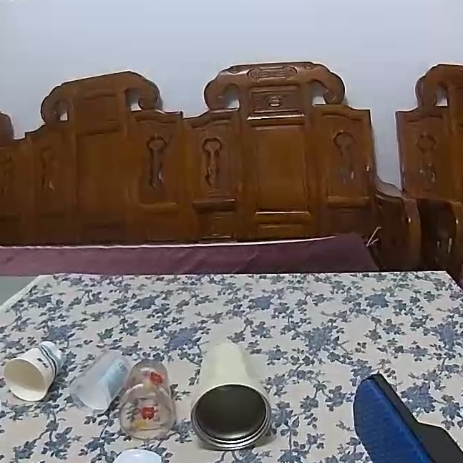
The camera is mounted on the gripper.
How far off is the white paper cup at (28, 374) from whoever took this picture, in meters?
0.590 m.
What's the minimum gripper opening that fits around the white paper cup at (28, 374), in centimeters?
6.3 cm.
